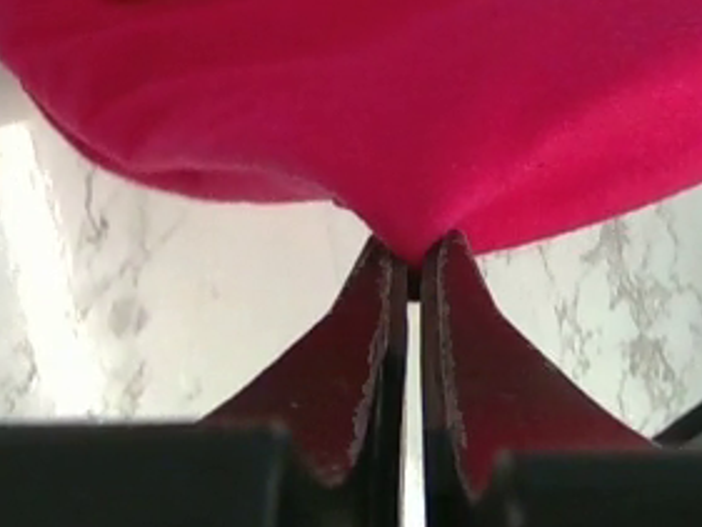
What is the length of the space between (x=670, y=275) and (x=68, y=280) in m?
0.305

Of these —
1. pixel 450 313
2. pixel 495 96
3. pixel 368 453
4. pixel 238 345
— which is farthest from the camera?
pixel 238 345

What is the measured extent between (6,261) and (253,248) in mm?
82

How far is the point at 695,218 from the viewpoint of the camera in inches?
19.20

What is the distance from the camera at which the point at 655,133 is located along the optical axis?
0.537 ft

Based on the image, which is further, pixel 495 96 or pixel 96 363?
pixel 96 363

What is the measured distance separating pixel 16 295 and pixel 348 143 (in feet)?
0.584

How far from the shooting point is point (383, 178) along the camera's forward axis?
138mm

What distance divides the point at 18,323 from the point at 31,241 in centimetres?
2.5

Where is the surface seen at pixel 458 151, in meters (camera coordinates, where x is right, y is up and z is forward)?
(0.016, 0.016, 0.141)

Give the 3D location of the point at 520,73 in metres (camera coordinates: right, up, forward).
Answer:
(0.028, 0.031, 0.155)

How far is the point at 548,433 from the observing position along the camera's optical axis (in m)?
0.079

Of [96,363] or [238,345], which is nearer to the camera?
[96,363]

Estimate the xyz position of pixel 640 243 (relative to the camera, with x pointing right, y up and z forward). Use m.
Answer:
(0.139, 0.010, 0.465)

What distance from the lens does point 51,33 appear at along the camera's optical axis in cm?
25.7

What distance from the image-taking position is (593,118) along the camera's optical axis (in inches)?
6.02

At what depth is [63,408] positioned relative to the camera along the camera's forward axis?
313mm

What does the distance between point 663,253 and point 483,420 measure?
0.421 m

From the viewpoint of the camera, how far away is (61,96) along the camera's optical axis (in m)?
0.240

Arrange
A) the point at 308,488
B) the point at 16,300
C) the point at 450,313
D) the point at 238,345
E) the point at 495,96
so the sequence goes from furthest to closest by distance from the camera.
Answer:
the point at 238,345, the point at 16,300, the point at 495,96, the point at 450,313, the point at 308,488

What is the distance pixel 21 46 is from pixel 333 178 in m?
0.147

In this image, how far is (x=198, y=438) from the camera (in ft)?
0.117

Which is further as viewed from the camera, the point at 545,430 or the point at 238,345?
the point at 238,345
